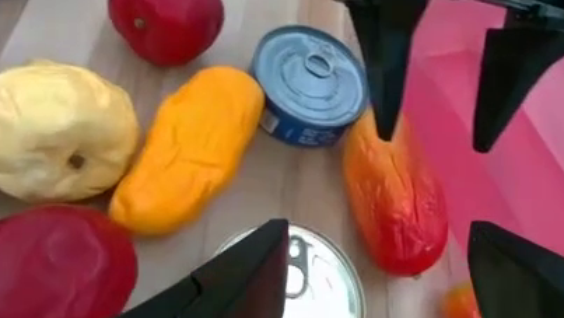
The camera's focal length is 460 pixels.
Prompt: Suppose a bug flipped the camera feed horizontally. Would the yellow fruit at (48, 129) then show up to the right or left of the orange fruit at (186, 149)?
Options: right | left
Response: right

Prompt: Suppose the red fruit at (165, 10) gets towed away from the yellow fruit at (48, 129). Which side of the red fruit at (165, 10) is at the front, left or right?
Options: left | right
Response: right

